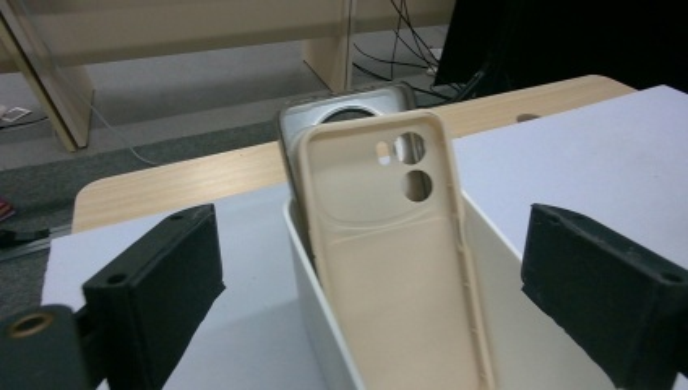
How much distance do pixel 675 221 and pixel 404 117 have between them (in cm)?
31.6

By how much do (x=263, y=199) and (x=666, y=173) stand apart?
42.4cm

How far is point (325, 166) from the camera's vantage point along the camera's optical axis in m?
0.182

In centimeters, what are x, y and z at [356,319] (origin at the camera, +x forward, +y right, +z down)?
(18.3, 0.6, 6.4)

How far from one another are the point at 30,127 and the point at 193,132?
2.432ft

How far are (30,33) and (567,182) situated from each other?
1.631 meters

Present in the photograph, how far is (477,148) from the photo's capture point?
39.4 centimetres

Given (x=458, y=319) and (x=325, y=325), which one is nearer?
(x=325, y=325)

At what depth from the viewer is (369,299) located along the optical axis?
7.29 inches

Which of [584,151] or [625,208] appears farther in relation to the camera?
[584,151]

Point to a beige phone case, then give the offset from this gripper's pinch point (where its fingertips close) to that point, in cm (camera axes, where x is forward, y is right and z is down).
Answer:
(398, 244), offset (7.8, 2.0, 1.9)

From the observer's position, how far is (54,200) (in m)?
1.248

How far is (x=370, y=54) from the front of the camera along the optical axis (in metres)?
2.125

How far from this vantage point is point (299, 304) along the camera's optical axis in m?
0.249

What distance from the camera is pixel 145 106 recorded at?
1.711 metres

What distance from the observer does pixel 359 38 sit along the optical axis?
2.267 metres

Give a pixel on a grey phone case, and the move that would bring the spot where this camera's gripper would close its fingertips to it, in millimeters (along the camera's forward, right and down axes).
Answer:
(344, 111), offset (73, -9, -52)

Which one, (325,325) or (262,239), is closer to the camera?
(325,325)

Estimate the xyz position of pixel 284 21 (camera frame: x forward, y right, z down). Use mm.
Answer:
(1443, -243, -713)
